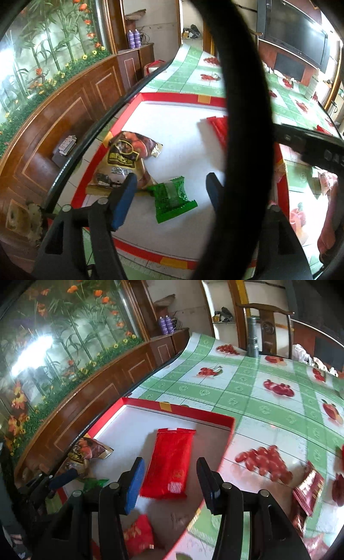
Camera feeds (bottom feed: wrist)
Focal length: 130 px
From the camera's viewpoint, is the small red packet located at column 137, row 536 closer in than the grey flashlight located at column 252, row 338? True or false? true
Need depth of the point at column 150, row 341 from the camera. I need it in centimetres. about 111.7 centimetres
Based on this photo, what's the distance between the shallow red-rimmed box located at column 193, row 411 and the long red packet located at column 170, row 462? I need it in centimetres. about 9.0 centimetres
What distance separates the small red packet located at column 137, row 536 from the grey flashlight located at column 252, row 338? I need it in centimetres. about 55.9 centimetres
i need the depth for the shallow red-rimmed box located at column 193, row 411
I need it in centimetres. about 20.7 centimetres
